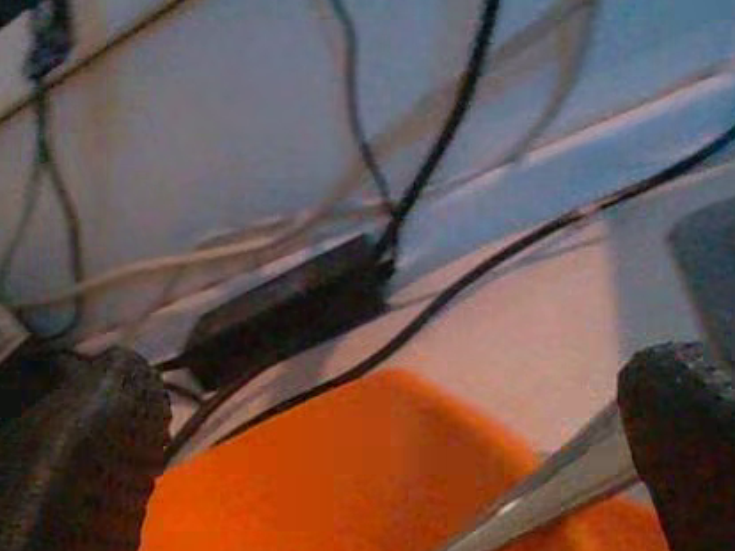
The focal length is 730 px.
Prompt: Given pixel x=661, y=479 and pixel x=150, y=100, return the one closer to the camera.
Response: pixel x=661, y=479

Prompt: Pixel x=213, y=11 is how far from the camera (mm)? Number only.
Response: 381

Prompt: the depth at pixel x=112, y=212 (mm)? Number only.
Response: 461

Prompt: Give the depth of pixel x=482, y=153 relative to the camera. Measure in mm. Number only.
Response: 408

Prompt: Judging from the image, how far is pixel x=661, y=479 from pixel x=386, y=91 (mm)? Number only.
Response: 318

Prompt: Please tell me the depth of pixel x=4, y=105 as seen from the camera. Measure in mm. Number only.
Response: 432

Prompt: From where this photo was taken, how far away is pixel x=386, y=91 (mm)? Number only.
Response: 384

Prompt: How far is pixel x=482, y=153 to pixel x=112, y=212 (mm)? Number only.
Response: 236

